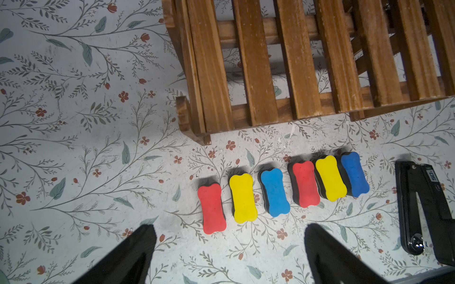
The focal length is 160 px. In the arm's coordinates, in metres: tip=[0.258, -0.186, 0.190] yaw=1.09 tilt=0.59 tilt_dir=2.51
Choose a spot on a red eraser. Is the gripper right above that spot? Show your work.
Red eraser: at (209, 193)
Going straight down, the gripper lands at: (217, 188)
Gap right in the picture: about -0.012 m
Gap up in the picture: about -0.007 m
Picture right, in the arm's axes = (cos(yaw), sin(yaw)) = (cos(1.09), sin(1.09)) = (0.462, 0.887)
Picture up, in the arm's axes = (-sin(yaw), cos(yaw)) = (-0.887, 0.462)
Move = gap right * picture right + gap up * picture up = -0.012 * (0.462, 0.887) + (-0.007) * (-0.887, 0.462) = (0.001, -0.014) m
Goal = tip + move = (0.258, -0.186) + (0.001, -0.014) = (0.259, -0.200) m
Length of the move = sqrt(0.001^2 + (-0.014)^2) = 0.014 m
Lined up (within 0.02 m)? 0.014 < 0.02, so yes
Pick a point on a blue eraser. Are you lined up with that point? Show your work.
Blue eraser: at (270, 178)
Going straight down, the gripper lands at: (217, 188)
Gap right in the picture: about 0.087 m
Gap up in the picture: about 0.014 m
Picture right, in the arm's axes = (cos(yaw), sin(yaw)) = (cos(1.09), sin(1.09)) = (0.462, 0.887)
Picture up, in the arm's axes = (-sin(yaw), cos(yaw)) = (-0.887, 0.462)
Move = gap right * picture right + gap up * picture up = 0.087 * (0.462, 0.887) + 0.014 * (-0.887, 0.462) = (0.028, 0.084) m
Goal = tip + move = (0.258, -0.186) + (0.028, 0.084) = (0.286, -0.102) m
Length of the move = sqrt(0.028^2 + 0.084^2) = 0.089 m
Lined up (within 0.02 m)? 0.089 >= 0.02, so no
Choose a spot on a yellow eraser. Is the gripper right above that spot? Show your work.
Yellow eraser: at (240, 182)
Going straight down, the gripper lands at: (217, 188)
Gap right in the picture: about 0.037 m
Gap up in the picture: about 0.008 m
Picture right, in the arm's axes = (cos(yaw), sin(yaw)) = (cos(1.09), sin(1.09)) = (0.462, 0.887)
Picture up, in the arm's axes = (-sin(yaw), cos(yaw)) = (-0.887, 0.462)
Move = gap right * picture right + gap up * picture up = 0.037 * (0.462, 0.887) + 0.008 * (-0.887, 0.462) = (0.010, 0.037) m
Goal = tip + move = (0.258, -0.186) + (0.010, 0.037) = (0.268, -0.149) m
Length of the move = sqrt(0.010^2 + 0.037^2) = 0.038 m
Lined up (within 0.02 m)? 0.038 >= 0.02, so no
